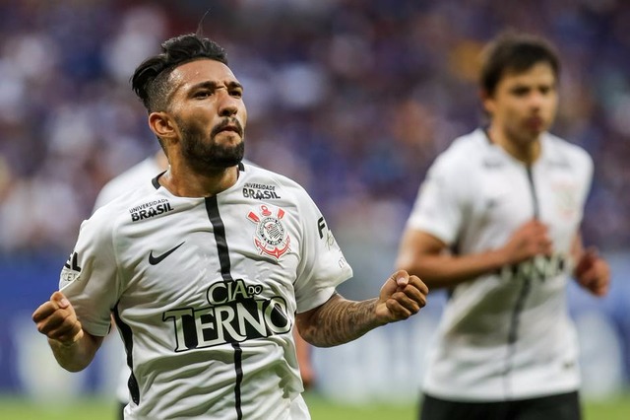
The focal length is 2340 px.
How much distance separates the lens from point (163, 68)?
8.39 m

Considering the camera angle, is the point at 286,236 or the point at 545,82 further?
the point at 545,82

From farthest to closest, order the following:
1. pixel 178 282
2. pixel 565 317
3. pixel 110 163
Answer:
pixel 110 163 → pixel 565 317 → pixel 178 282

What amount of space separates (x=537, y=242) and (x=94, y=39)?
24695mm

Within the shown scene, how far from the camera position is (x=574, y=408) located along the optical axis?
11.3 metres

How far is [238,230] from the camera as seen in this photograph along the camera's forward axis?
8.24 m

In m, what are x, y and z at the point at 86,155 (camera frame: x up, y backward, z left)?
(0.74, -31.81, 3.11)

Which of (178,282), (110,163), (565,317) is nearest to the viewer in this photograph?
(178,282)

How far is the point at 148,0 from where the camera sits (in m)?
37.3

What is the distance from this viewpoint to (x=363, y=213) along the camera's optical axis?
102 feet

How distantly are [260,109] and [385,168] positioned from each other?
274 cm

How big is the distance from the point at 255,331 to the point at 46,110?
81.1ft

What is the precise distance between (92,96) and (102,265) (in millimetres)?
25738

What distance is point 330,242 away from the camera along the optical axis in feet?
28.9

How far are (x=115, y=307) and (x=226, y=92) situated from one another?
858 millimetres

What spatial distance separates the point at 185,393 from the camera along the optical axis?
26.0ft

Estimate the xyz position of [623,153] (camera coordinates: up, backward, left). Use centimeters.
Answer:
(85, -3522, -464)

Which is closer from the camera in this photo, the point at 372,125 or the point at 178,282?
the point at 178,282

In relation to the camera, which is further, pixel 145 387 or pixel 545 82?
pixel 545 82

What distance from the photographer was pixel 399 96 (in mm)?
36312

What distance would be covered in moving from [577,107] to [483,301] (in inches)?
971

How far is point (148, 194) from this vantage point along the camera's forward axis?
8.32 metres

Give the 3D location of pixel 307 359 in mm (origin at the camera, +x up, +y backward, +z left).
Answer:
(-802, -12586, 40)
